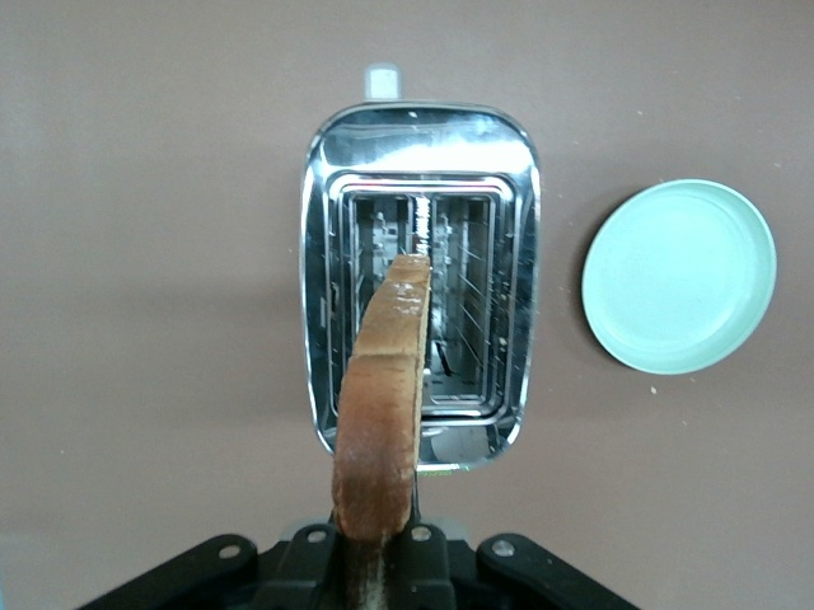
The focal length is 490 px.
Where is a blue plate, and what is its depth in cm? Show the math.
Location: (679, 273)
Endpoints: (607, 349), (751, 205)
Span in the image = sqrt((751 - 607)^2 + (349 - 205)^2) = 204 px
True span: about 19.7 cm
Distance from the camera = focal length * true span / span in the image = 490 * 19.7 / 204 = 47.3 cm
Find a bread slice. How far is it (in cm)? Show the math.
Location: (379, 394)
Endpoints: (340, 395), (420, 401)
Span in the image = sqrt((420 - 340)^2 + (401 - 395)^2) = 80 px
True span: about 2.0 cm
Distance from the camera = focal length * true span / span in the image = 490 * 2.0 / 80 = 12.2 cm
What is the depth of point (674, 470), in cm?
56.6
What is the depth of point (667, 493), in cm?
57.3
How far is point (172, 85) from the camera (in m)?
0.448
